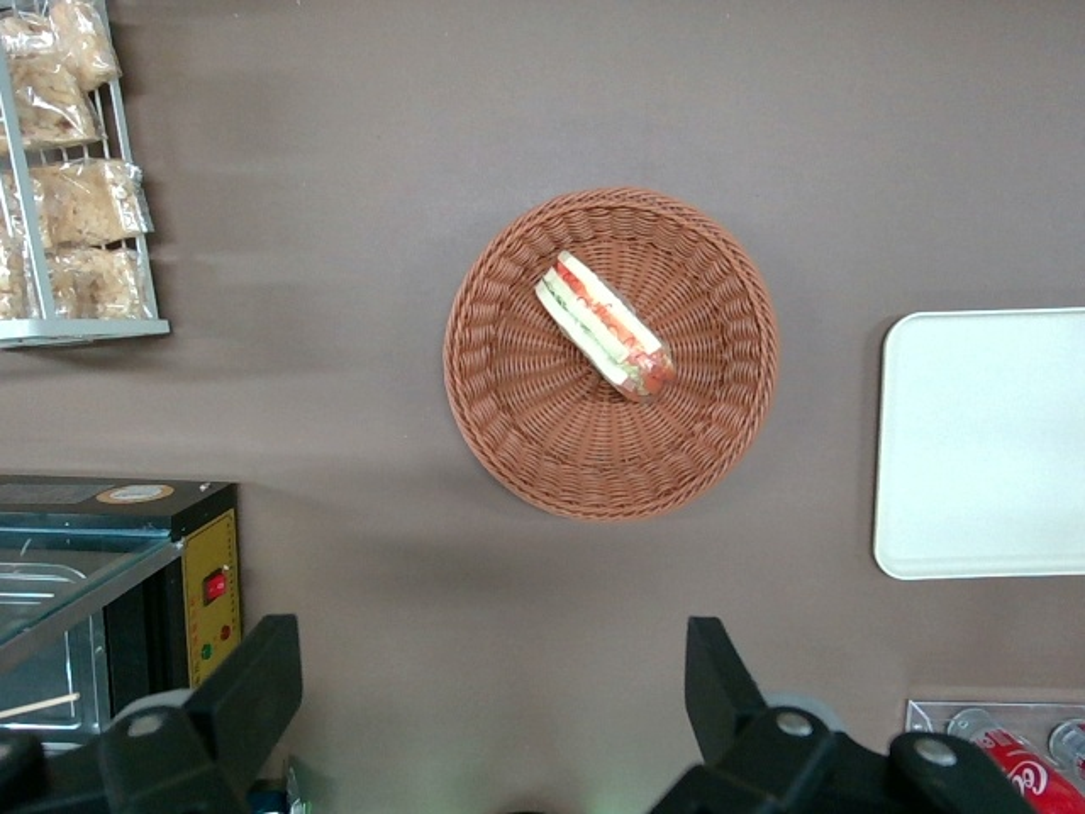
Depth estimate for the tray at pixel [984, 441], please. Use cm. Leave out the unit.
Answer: 63.8
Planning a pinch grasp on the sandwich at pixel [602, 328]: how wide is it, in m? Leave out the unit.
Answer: 0.050
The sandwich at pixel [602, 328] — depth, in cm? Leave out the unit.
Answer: 52.6
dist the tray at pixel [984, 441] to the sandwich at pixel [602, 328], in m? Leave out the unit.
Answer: 0.410
